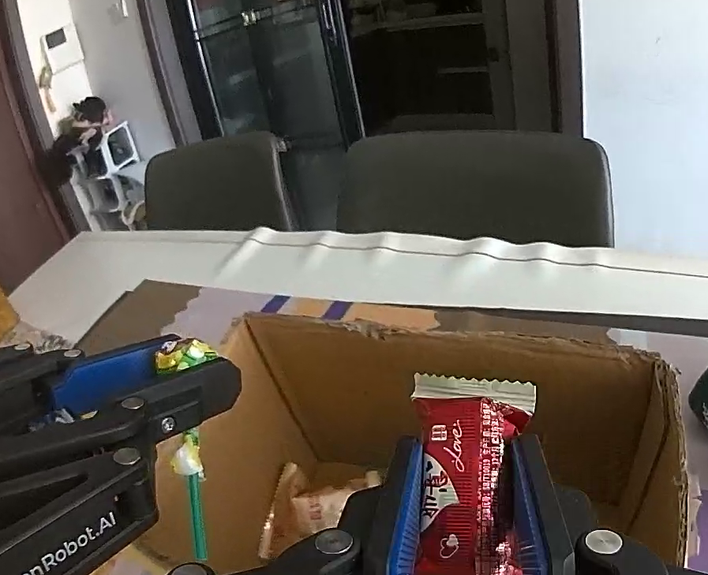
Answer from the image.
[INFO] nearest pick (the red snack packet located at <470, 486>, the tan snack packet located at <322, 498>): The red snack packet
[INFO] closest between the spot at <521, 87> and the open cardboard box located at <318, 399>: The open cardboard box located at <318, 399>
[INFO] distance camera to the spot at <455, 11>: 117.0 in
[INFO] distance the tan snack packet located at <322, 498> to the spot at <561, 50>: 45.0 in
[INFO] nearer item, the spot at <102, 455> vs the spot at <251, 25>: The spot at <102, 455>
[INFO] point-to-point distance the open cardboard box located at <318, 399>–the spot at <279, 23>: 61.7 in
